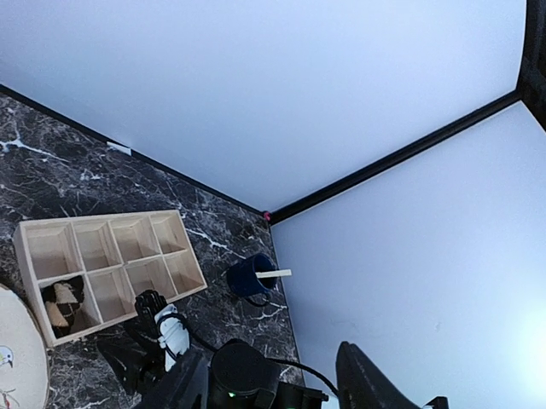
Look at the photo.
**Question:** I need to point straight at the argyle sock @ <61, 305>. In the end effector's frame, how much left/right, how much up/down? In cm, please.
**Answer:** Move the gripper 26.0 centimetres to the left and 15.0 centimetres down.

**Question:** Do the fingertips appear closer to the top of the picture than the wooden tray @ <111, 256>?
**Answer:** No.

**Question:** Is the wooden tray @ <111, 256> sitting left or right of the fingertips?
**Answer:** The answer is left.

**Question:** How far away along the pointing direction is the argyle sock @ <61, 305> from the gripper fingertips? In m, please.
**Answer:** 0.155 metres.

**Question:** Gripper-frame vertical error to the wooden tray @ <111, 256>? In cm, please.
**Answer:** The TCP, moving up or down in the end effector's frame to center on the wooden tray @ <111, 256>, needs to go 15.8 centimetres down.

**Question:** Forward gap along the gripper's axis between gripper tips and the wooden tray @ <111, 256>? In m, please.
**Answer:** Around 0.288 metres forward.

